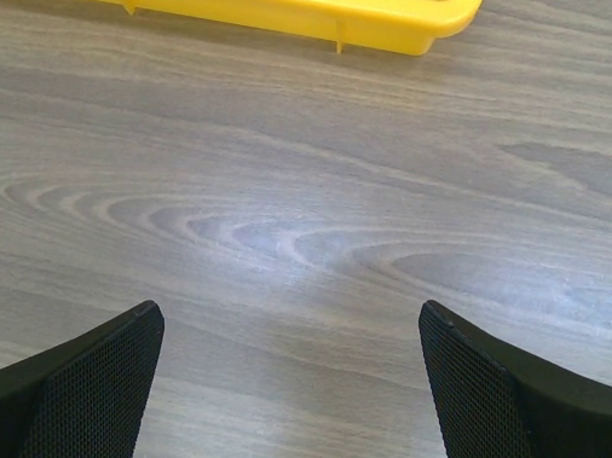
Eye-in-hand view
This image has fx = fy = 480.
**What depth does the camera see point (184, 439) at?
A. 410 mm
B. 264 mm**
B

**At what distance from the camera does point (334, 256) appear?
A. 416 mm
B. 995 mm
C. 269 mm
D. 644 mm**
C

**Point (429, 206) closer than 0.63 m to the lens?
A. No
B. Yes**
B

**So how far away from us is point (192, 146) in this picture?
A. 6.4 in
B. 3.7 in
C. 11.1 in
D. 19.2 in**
C

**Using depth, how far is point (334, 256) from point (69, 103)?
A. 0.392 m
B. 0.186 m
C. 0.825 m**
B

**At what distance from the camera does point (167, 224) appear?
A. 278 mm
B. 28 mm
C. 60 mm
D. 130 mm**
A

